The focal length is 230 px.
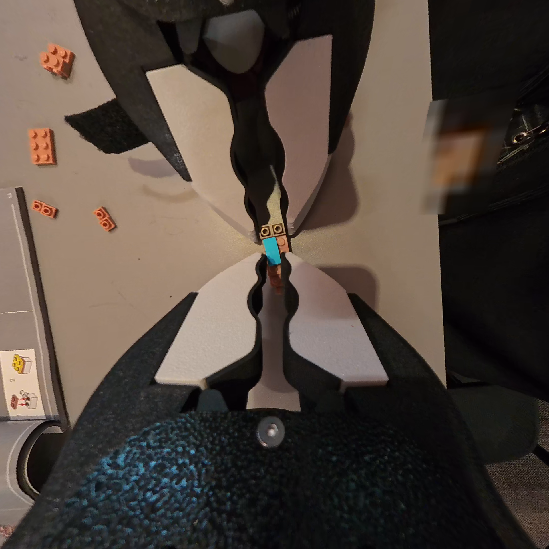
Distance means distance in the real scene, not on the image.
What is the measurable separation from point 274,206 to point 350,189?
0.053 metres

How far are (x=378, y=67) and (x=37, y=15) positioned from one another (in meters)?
0.237

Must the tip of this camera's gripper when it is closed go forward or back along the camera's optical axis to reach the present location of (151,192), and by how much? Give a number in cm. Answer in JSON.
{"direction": "forward", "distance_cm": 2.4}

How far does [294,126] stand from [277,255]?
0.068 metres

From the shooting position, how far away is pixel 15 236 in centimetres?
17.6

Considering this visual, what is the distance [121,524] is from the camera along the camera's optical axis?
38 millimetres

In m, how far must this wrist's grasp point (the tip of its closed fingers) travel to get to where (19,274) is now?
0.201

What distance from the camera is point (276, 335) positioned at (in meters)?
0.169

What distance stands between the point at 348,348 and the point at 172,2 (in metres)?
0.116

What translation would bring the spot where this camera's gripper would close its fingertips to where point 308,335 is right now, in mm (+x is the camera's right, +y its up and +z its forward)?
(12, -31, -67)

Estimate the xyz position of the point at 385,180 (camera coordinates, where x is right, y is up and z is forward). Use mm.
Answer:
(73, 62, 152)

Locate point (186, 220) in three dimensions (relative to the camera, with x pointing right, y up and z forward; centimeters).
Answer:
(-6.3, 3.9, 16.7)

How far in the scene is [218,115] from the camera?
9.3 cm

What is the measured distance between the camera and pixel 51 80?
0.539ft

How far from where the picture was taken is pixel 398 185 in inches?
5.98

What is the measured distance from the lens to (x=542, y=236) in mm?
140

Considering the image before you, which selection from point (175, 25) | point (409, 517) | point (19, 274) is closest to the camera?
point (409, 517)

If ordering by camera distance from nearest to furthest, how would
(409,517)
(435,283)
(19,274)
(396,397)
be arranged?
(409,517), (396,397), (435,283), (19,274)

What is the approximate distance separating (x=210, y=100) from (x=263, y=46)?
1.59 inches

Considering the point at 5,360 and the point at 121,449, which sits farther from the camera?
the point at 5,360

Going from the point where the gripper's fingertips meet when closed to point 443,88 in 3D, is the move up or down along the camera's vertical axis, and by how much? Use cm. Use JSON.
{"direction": "up", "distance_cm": 12.7}

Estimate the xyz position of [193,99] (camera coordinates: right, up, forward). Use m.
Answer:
(-0.031, 0.067, 0.088)

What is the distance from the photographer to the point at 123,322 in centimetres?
17.8

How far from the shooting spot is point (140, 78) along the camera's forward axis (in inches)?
3.23

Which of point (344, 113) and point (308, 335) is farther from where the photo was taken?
point (344, 113)

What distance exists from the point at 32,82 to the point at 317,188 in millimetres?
222

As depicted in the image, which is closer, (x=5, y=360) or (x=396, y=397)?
(x=396, y=397)
